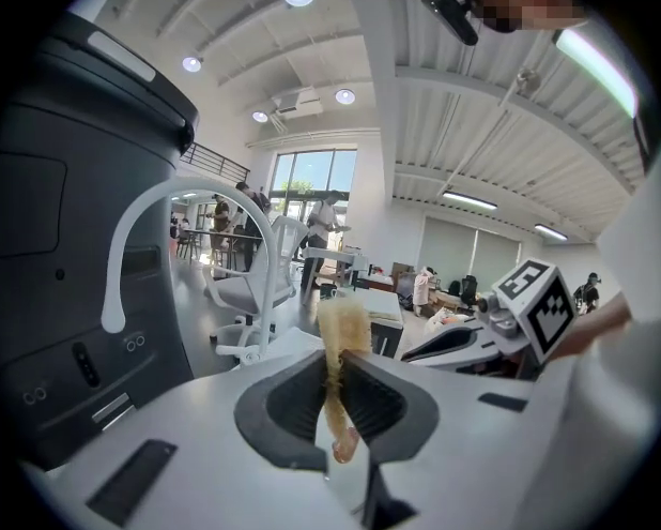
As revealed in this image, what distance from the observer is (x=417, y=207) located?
13.742ft

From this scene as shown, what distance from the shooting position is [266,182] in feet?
17.931

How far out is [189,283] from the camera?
197.9 centimetres

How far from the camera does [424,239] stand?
427.0 centimetres

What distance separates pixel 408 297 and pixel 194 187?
13.920 ft

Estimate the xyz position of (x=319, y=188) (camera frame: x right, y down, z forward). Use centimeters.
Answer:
(-37.4, -255.7, 505.4)

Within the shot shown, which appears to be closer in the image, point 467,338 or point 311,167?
point 467,338

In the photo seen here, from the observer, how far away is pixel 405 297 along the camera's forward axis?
12.467 feet

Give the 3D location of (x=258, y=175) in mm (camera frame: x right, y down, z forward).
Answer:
(-2861, -3585, 5541)

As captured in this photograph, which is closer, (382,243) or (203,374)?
(203,374)

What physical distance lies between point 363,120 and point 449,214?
3.837m

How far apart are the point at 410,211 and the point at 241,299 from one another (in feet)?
15.715

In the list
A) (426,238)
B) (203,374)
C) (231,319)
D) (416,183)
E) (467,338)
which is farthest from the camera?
(426,238)

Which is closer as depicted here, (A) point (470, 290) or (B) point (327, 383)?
(B) point (327, 383)

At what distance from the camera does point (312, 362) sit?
0.272ft

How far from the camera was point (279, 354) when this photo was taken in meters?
0.370

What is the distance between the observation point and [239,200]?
0.165 metres

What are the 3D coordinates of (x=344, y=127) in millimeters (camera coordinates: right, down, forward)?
(447, -4206, 4007)

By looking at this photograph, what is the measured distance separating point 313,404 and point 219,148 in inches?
269.94

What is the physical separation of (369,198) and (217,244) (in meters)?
4.056

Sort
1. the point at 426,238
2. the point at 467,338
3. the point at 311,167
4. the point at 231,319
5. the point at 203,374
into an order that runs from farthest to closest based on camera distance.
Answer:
the point at 311,167, the point at 426,238, the point at 231,319, the point at 203,374, the point at 467,338

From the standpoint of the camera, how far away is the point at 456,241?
13.139ft

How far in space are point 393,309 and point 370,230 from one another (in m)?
3.979
